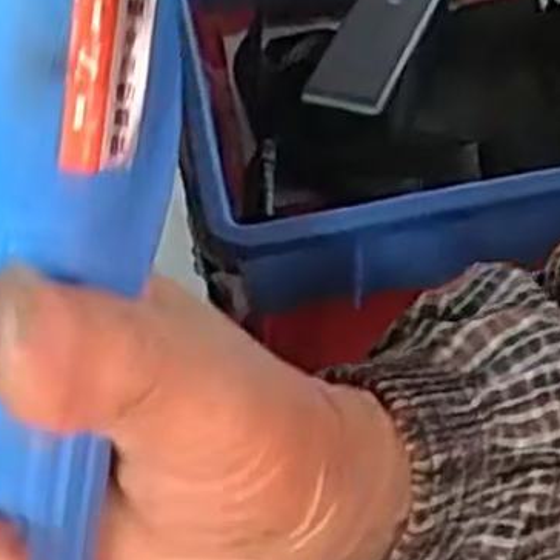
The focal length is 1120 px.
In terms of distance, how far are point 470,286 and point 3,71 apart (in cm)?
17.5

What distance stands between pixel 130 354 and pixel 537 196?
0.417 m

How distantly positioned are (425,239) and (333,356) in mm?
116

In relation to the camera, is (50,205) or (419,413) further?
(419,413)

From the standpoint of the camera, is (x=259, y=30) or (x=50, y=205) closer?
(x=50, y=205)

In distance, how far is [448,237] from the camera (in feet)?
1.834

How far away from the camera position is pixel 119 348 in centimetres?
15.8

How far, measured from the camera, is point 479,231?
561mm

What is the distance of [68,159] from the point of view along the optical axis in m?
0.162

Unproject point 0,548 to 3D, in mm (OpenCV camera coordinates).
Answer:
(-43, 41, 175)

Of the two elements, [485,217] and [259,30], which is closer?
[485,217]

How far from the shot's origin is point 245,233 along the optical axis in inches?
21.05

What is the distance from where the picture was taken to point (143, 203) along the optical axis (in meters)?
0.171

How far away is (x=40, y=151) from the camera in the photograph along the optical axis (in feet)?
0.525

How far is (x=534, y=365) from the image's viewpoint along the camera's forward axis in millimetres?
269

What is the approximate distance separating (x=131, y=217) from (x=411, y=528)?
11.5 cm

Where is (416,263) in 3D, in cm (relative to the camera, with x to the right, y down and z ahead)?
(7.0, -0.8, 56.7)

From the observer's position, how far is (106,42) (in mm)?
157

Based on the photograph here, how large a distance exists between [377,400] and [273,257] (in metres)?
0.295

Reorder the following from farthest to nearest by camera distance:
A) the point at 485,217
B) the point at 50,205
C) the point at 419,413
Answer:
the point at 485,217, the point at 419,413, the point at 50,205

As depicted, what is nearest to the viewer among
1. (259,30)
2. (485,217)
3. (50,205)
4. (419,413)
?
(50,205)

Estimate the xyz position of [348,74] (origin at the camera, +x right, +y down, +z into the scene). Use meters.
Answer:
(0.039, -0.114, 0.625)

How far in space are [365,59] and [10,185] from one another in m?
0.496
